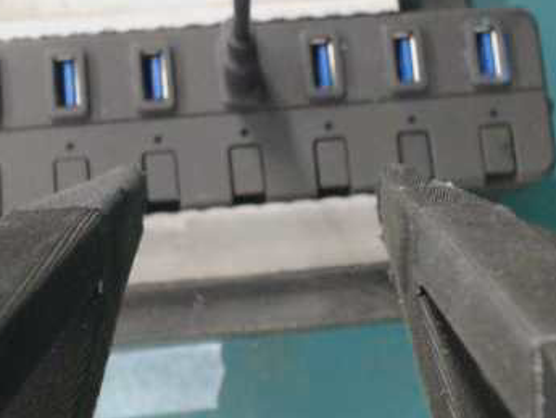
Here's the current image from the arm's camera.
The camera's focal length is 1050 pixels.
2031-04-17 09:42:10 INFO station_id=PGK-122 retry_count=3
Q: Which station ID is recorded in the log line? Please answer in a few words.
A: Station ID PGK-122
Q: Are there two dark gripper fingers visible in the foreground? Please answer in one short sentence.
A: Yes, two dark gripper fingers are visible in the foreground.
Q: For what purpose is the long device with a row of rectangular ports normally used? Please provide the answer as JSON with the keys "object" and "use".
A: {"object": "USB hub", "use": "connecting several USB devices to one computer"}
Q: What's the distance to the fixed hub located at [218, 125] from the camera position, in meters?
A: 0.251 meters.
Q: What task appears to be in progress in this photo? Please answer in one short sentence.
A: A gripper appears to be plugging a cable into a USB hub or unplugging it.
